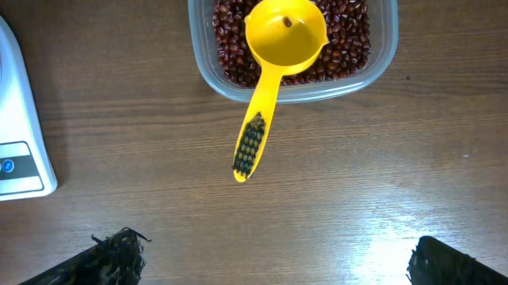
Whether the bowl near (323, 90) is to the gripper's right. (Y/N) Y
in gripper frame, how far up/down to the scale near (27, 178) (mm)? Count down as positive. 89
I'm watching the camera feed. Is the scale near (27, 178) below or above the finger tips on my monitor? above
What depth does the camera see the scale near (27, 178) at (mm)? 302
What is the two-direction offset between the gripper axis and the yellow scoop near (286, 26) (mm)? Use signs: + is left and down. (-5, -61)
